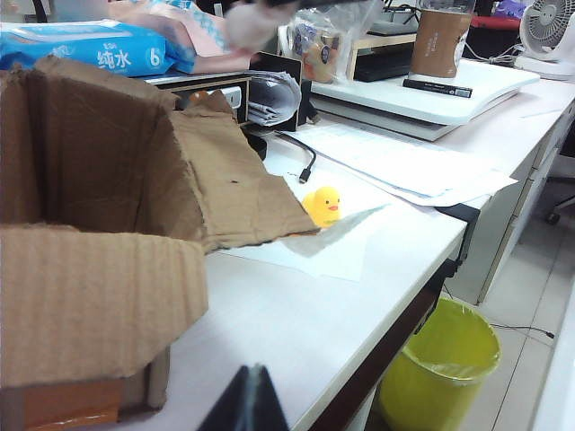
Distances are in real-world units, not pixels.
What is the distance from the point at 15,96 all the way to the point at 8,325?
7.43 inches

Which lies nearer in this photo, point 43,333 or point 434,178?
point 43,333

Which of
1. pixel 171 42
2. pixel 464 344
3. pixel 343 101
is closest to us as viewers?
pixel 171 42

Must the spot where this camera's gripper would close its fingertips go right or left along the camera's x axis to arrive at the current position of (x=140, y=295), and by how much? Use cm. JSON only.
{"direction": "left", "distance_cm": 5.1}

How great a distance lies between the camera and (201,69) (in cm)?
51.9

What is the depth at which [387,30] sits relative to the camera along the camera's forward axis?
3.052 feet

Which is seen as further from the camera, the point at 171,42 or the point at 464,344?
the point at 464,344

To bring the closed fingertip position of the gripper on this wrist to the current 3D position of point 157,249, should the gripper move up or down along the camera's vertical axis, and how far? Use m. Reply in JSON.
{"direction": "up", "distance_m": 0.024}

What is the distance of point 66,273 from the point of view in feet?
0.495

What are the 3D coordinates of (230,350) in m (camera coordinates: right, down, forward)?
(-0.046, 0.096, 0.292)

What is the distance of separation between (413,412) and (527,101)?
0.853 metres

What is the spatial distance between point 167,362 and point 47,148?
18.2 centimetres

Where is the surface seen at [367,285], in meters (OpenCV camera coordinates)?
(0.066, 0.062, 0.370)

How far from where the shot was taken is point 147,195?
0.303 meters

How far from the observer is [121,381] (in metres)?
0.228

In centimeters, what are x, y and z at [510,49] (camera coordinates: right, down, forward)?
(82.2, -63.7, 156.3)

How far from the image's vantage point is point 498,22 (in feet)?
5.447

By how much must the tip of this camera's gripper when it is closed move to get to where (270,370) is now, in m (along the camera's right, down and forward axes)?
(-0.007, 0.068, 0.185)

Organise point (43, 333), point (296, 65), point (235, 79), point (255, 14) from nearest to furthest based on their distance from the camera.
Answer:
point (43, 333) → point (255, 14) → point (235, 79) → point (296, 65)

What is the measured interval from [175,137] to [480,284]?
1.422 m

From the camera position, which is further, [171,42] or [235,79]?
[235,79]

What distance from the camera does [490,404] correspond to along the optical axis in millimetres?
1143

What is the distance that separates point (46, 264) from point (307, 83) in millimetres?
656

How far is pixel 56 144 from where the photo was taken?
0.304 meters

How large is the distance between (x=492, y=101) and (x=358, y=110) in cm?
39.6

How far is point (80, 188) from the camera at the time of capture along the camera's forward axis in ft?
1.085

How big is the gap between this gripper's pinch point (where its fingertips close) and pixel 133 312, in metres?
0.079
